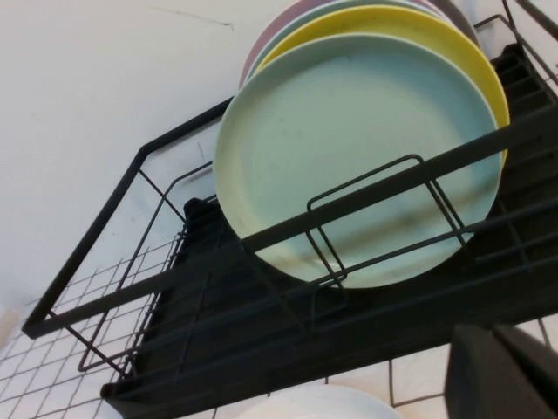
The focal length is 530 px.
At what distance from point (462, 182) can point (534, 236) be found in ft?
0.182

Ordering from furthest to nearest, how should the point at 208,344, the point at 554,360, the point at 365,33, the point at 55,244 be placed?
the point at 55,244 > the point at 208,344 > the point at 365,33 > the point at 554,360

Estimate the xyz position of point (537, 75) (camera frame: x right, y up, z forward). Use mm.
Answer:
(214, 113, 428)

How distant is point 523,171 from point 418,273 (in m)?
0.110

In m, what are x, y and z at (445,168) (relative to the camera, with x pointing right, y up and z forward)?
(0.083, 0.023, 0.252)

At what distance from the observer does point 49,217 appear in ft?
2.228

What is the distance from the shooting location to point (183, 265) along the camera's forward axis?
12.47 inches

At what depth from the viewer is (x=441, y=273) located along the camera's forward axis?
33.8 centimetres

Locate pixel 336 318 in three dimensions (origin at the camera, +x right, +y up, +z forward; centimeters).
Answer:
(4.5, -7.0, 36.2)

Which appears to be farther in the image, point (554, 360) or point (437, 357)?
point (437, 357)

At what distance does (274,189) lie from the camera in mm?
342

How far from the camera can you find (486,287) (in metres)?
0.311

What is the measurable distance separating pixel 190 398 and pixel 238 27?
329 millimetres

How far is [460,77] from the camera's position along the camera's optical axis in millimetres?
273

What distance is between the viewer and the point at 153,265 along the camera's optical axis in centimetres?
60.8

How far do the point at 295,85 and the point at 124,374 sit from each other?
0.927 feet

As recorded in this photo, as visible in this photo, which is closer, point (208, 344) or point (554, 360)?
point (554, 360)

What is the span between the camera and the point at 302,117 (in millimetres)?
312

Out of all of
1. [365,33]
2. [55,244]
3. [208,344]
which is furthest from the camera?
[55,244]

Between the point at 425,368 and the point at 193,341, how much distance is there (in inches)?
7.75

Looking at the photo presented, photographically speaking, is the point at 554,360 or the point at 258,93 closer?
the point at 554,360

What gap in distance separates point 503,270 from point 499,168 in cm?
6.0

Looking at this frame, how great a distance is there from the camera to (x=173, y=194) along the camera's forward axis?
2.049 feet
